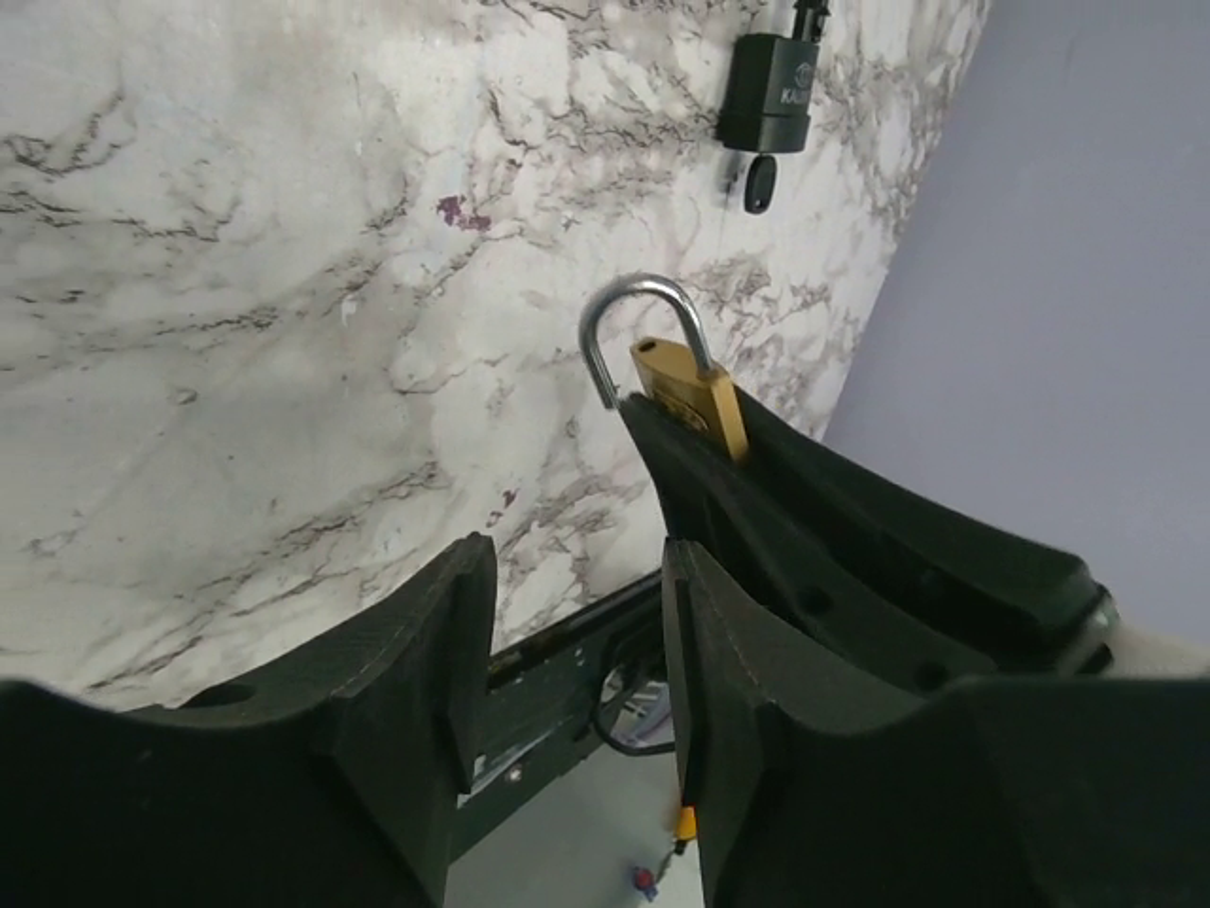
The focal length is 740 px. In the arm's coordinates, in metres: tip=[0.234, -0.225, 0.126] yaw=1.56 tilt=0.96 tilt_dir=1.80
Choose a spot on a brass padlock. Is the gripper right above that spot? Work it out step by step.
Brass padlock: pixel (683, 377)
Where the gripper would land: (247, 380)
Offset right in the picture ~ 0.070 m
Offset up in the picture ~ 0.000 m
Picture right, in the arm's axes = (cos(yaw), sin(yaw)) = (cos(1.56), sin(1.56)) = (0.011, 1.000)
Picture up, in the arm's axes = (-sin(yaw), cos(yaw)) = (-1.000, 0.011)
Move = offset right * picture right + offset up * picture up = 0.070 * (0.011, 1.000) + 0.000 * (-1.000, 0.011) = (0.001, 0.070) m
Goal = tip + move = (0.234, -0.225) + (0.001, 0.070) = (0.235, -0.155) m
Length of the move = sqrt(0.001**2 + 0.070**2) = 0.070 m
Lined up (within 0.02 m)? 0.070 >= 0.02, so no
